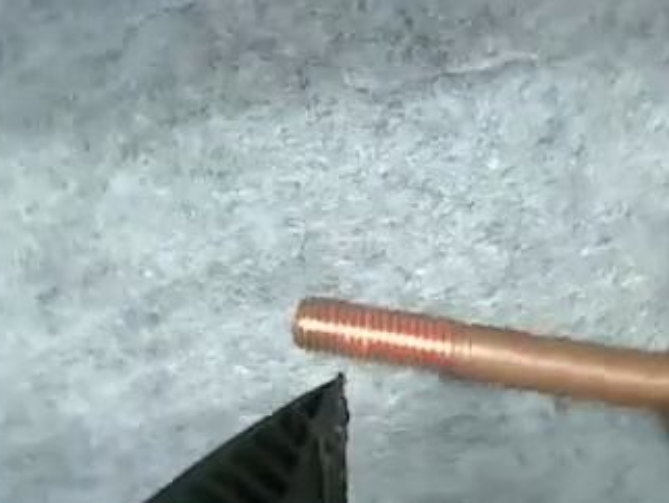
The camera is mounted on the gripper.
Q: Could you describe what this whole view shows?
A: A shiny copper-coloured rod with a threaded end reaches in from the right over a mottled grey surface. A dark pointed shape, probably a gripper finger, rises from the bottom edge near the rod's tip.
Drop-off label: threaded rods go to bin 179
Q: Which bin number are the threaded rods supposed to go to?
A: They are supposed to go to bin 179.
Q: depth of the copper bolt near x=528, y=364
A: 15.7 cm
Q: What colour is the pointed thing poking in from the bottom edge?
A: The pointed thing at the bottom is black.
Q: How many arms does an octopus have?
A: Eight arms
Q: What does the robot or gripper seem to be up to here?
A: Possibly approaching a threaded rod
